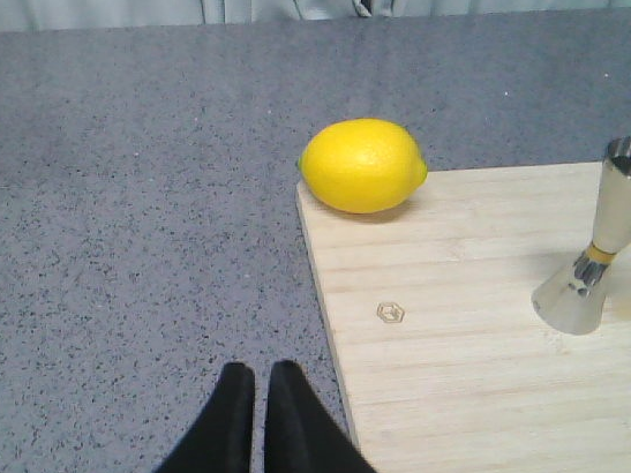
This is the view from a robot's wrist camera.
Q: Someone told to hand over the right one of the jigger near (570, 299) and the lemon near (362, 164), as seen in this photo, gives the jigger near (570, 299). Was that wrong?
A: no
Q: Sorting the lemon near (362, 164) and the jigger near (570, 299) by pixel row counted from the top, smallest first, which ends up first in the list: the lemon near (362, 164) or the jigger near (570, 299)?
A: the lemon
